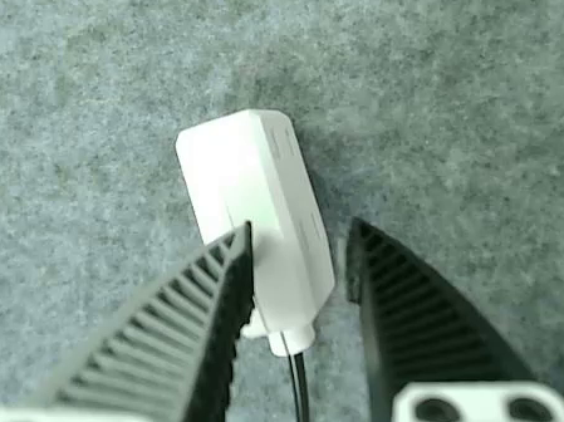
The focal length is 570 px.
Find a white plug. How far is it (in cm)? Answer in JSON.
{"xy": [245, 173], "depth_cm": 12.9}
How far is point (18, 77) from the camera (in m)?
0.155
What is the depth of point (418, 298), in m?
0.103
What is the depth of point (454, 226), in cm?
14.8
